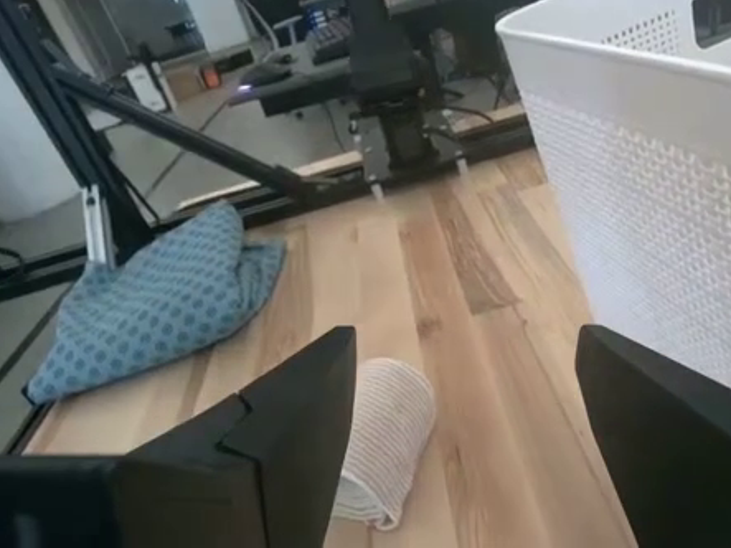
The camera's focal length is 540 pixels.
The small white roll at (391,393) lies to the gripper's left.
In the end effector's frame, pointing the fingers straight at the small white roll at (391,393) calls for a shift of 26 millimeters left and 127 millimeters down.
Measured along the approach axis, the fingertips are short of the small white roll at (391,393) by 164 millimeters.
